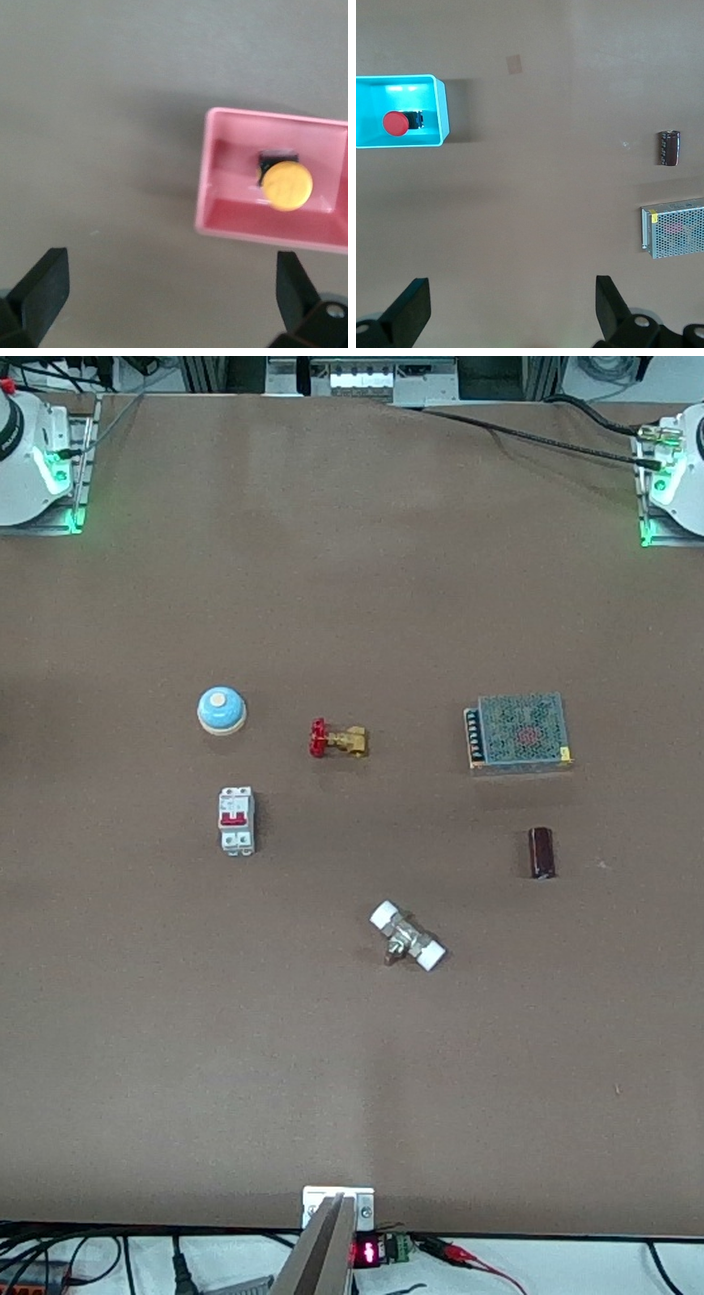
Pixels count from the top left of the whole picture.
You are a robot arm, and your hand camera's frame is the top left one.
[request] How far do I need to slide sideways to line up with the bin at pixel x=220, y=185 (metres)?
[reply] right 0.034
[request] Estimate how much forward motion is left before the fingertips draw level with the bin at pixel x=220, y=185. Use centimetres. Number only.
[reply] 20.2
